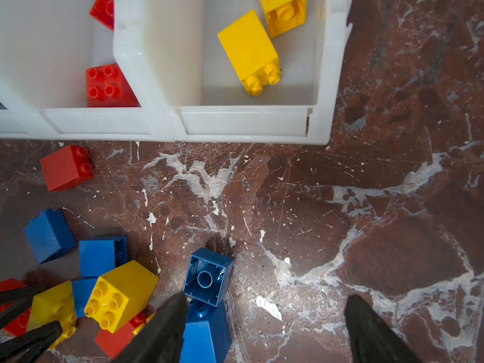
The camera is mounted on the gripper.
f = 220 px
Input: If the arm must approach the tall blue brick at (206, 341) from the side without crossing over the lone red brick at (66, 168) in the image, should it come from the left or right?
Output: Right.
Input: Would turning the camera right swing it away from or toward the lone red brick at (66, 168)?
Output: Away from.
